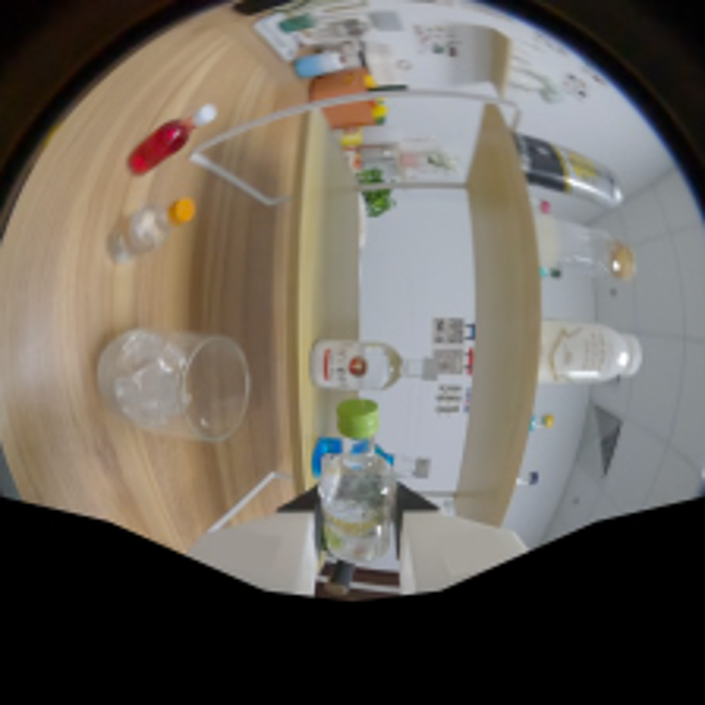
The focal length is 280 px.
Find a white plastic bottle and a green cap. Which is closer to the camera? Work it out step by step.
White plastic bottle: pixel (335, 363), depth ≈ 20.6 cm
Green cap: pixel (357, 420), depth ≈ 10.0 cm
Depths: 10.0 < 20.6
Closer to the camera: green cap
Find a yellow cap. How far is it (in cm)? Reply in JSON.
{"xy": [184, 209], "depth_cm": 13.8}
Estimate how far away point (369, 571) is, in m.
2.27
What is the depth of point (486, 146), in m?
0.18
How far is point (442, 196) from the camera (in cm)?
169.5
